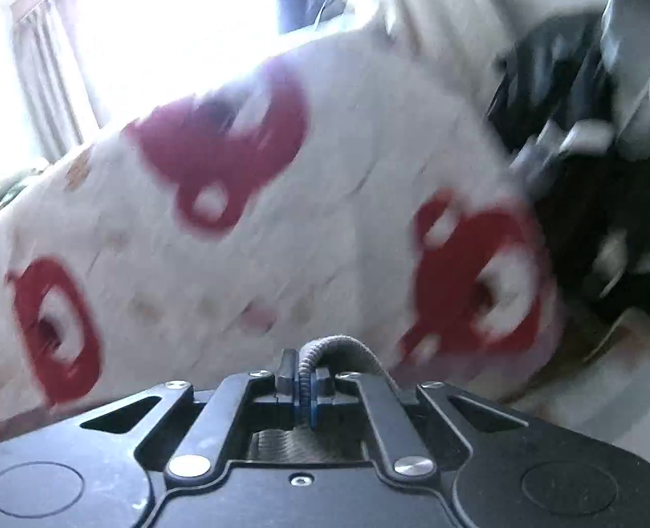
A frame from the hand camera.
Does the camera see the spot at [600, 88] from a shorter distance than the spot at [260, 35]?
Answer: Yes.
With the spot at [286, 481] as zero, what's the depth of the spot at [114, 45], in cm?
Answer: It's 175.7 centimetres farther away.
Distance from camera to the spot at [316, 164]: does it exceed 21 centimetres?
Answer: Yes.
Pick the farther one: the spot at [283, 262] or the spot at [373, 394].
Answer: The spot at [283, 262] is the more distant one.
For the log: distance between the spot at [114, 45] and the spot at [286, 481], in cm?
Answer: They're about 260.2 centimetres apart.
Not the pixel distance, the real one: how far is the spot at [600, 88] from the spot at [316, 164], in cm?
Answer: Around 38.2 centimetres.
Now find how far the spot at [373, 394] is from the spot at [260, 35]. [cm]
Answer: Around 222.5 centimetres, point to point.
